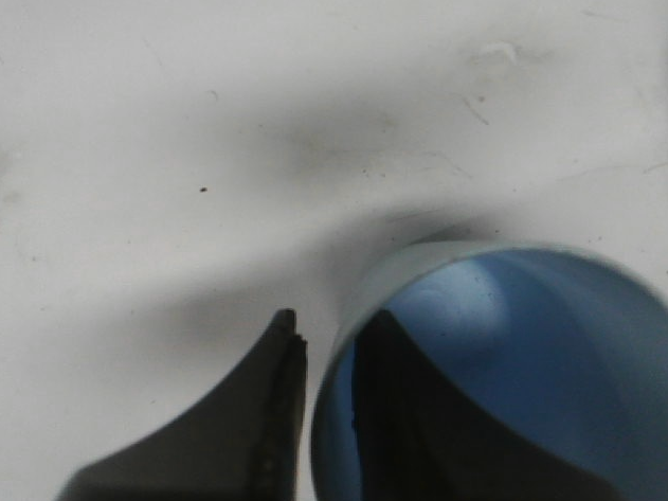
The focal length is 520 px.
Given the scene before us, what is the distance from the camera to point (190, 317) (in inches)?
6.87

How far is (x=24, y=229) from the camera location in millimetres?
170

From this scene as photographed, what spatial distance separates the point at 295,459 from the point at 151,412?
0.295 ft

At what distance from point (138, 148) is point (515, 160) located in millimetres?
124

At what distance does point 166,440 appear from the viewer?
71 mm

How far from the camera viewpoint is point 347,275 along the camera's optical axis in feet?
0.574

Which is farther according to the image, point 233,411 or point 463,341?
point 463,341

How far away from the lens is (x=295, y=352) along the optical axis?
4.32 inches

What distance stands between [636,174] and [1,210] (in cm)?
20.9

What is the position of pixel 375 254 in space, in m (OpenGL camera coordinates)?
(0.014, -0.001, -0.175)

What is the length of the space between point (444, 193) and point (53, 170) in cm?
12.7

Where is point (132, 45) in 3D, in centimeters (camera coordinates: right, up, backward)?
(-6.4, 6.6, -16.4)

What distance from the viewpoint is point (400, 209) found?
6.82 inches

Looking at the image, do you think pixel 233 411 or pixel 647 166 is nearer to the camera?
pixel 233 411

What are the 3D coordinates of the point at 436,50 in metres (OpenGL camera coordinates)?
(0.034, 0.065, -0.168)

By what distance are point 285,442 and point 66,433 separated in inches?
4.91

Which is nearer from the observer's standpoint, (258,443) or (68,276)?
(258,443)

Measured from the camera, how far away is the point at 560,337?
0.560 feet

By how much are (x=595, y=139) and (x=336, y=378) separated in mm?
116

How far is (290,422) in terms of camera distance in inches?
3.83

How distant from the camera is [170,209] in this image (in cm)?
17.0
